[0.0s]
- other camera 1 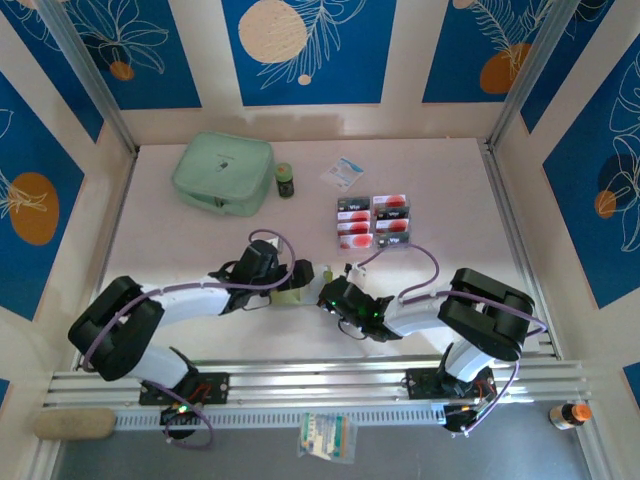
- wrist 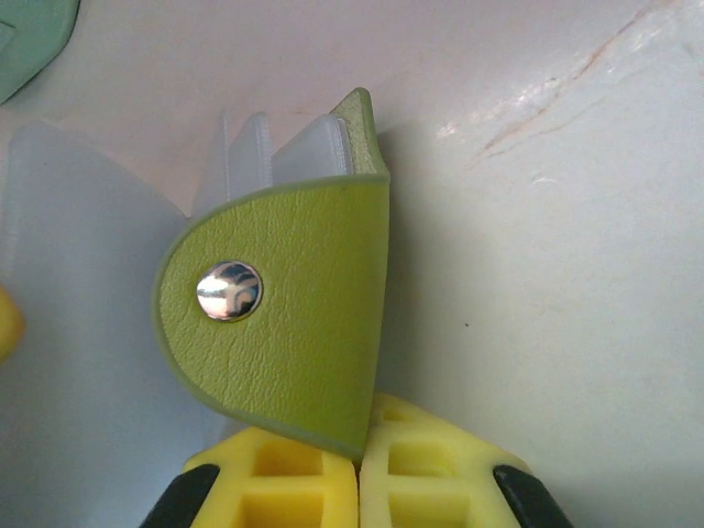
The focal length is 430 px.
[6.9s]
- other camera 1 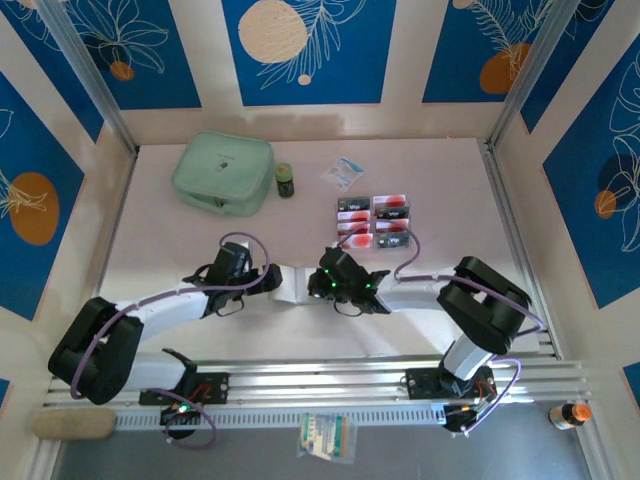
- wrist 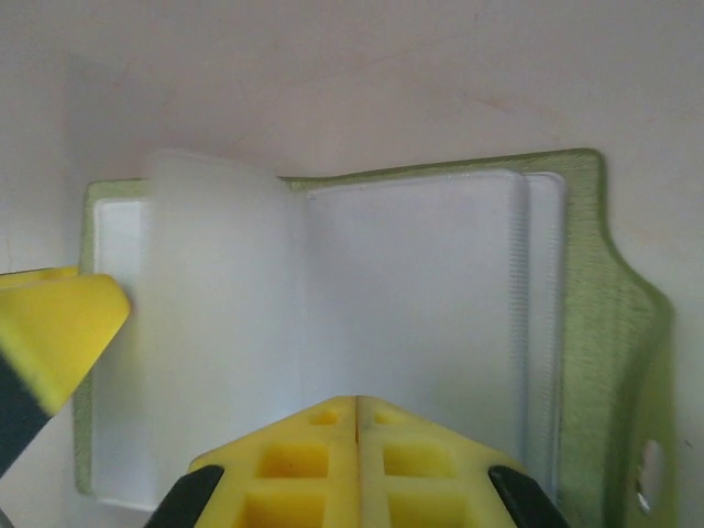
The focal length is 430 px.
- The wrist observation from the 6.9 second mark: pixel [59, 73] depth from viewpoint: 27 centimetres
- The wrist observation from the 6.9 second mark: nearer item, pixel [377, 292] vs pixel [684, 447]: Pixel [684, 447]
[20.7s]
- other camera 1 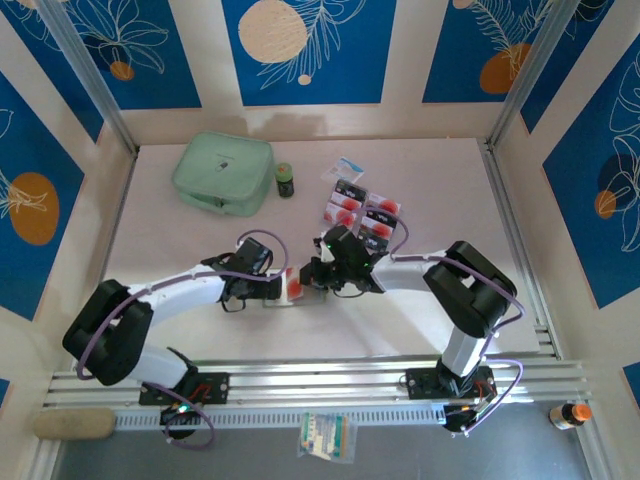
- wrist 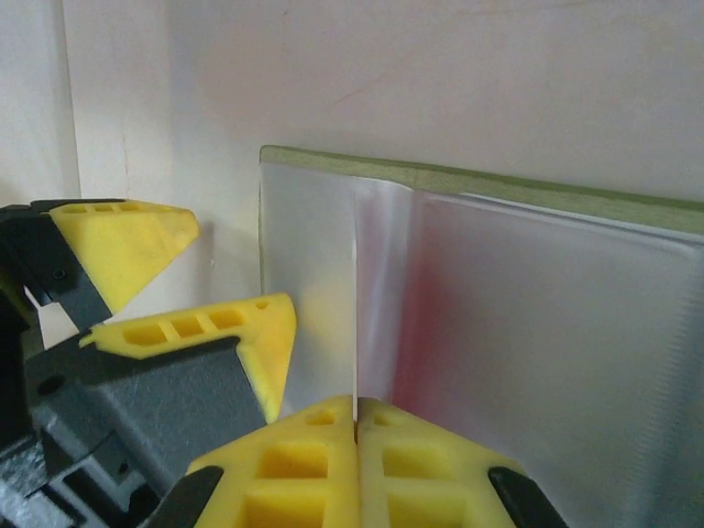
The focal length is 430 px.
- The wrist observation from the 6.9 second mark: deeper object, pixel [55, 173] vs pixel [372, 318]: Pixel [55, 173]
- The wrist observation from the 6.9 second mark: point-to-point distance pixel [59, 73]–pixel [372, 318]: 27 centimetres
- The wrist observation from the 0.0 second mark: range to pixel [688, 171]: 7 centimetres
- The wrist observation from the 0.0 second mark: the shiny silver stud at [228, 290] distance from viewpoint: 6 centimetres
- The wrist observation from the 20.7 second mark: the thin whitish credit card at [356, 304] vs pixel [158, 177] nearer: The thin whitish credit card at [356, 304]
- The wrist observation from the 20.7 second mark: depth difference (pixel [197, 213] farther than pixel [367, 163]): 11 centimetres
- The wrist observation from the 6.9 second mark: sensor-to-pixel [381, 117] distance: 12 centimetres
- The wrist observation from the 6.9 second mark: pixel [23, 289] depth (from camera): 11 centimetres
